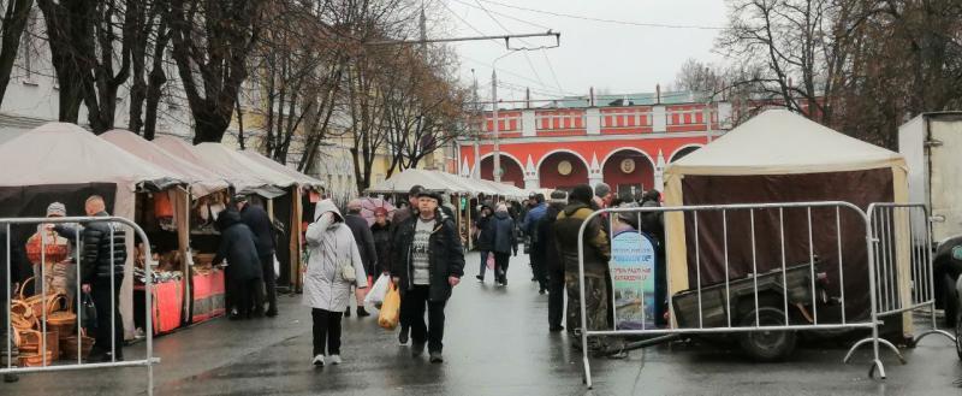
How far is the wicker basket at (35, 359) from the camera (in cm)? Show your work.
Edge pixels: (19, 359), (52, 358)
Real size ≈ 31.6 cm
Size in the image = √((52 − 19)² + (359 − 358)²) = 33 px
Focal length ≈ 1210 px
Depth = focal length × real size / size in the image = 1210 × 31.6 / 33 = 1158.7 cm
